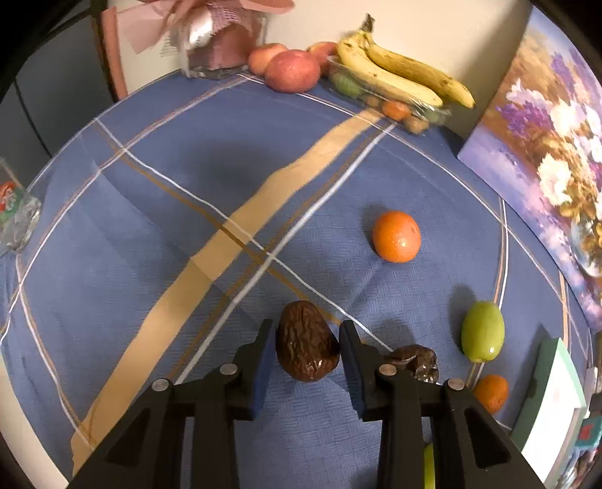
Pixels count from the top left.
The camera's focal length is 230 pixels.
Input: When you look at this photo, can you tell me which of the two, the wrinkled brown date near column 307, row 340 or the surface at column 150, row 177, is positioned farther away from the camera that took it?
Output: Of the wrinkled brown date near column 307, row 340 and the surface at column 150, row 177, the more remote from the camera is the surface at column 150, row 177.
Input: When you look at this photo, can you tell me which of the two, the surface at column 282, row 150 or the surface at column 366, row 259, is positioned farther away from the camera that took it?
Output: Of the surface at column 282, row 150 and the surface at column 366, row 259, the more remote from the camera is the surface at column 282, row 150.
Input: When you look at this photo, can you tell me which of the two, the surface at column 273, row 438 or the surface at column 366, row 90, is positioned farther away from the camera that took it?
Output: Of the surface at column 273, row 438 and the surface at column 366, row 90, the more remote from the camera is the surface at column 366, row 90.
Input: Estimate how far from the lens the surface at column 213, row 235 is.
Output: From the viewpoint of this photo, the surface at column 213, row 235 is 15.6 cm away.
